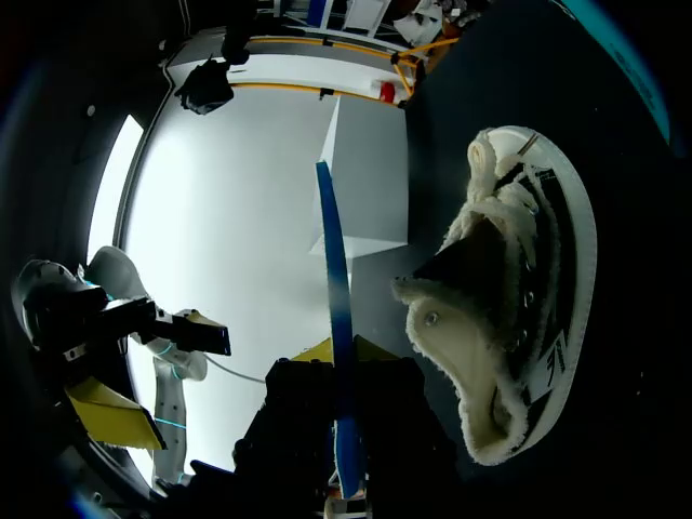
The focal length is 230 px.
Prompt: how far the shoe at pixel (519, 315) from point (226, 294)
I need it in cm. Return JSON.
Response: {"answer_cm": 161.1}

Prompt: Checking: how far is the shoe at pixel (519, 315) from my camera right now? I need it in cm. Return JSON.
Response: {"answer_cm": 7.3}

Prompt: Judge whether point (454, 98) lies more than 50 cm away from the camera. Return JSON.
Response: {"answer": false}

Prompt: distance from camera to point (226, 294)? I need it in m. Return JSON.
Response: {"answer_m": 1.391}

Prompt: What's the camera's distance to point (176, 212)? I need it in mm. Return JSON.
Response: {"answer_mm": 1325}

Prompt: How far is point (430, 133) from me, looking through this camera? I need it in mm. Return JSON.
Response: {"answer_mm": 310}

